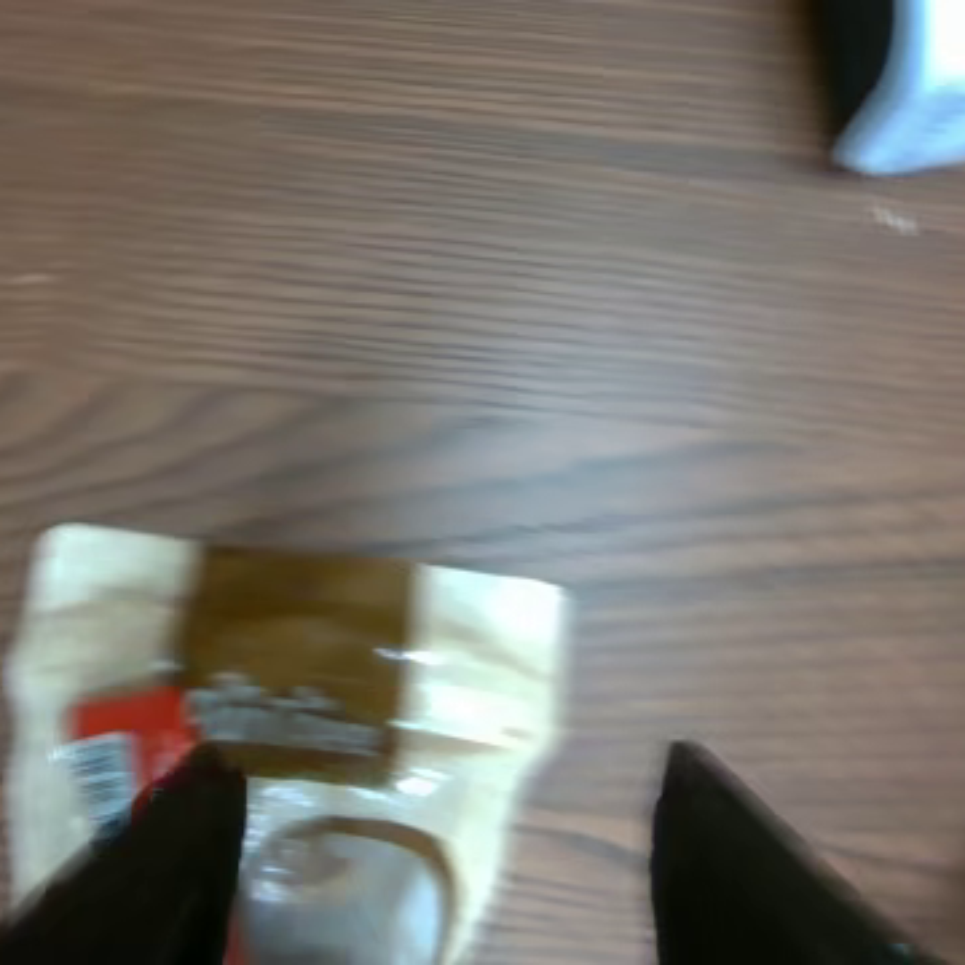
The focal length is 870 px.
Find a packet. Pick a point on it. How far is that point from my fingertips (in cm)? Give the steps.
Where the fingertips would meet: pixel (426, 793), depth ≈ 9.5 cm
Packet: pixel (363, 671), depth ≈ 24.4 cm
Forward = object depth − fingertip depth = 24.4 − 9.5 = 14.9 cm
Right of the fingertips ≈ -1.9 cm
Down from the fingertips ≈ 1.8 cm
Total distance = √(forward² + right² + down²) = √(14.9² + (-1.9)² + 1.8²) = 15.1 cm
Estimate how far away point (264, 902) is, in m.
0.23
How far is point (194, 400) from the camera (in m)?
0.27
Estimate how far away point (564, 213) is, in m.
0.27
